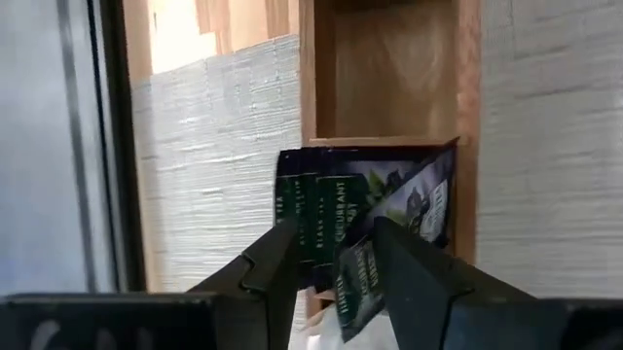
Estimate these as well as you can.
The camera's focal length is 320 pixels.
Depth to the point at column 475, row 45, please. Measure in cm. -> 12.8 centimeters.
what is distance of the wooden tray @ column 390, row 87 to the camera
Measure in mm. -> 179 millimeters.
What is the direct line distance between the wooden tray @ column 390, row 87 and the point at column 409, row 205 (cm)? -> 8.3 centimeters.
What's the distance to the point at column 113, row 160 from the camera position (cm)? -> 24.8 centimeters.
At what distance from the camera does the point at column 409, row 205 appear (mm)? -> 123 millimeters.
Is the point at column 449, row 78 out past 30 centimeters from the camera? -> No.
